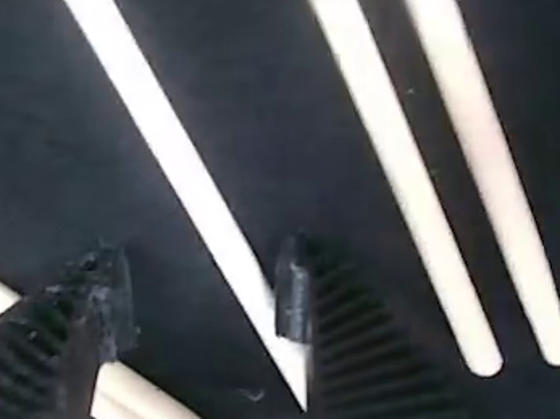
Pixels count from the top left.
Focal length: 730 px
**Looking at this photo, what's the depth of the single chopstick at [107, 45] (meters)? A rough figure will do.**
Maybe 0.10m.

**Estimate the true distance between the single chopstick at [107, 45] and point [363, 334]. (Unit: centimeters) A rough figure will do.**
Looks like 5cm.

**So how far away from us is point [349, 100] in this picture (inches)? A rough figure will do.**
Its depth is about 4in.

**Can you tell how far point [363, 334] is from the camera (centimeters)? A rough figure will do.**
Somewhere near 10cm.

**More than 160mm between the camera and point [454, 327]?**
no

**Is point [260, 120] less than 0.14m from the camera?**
yes

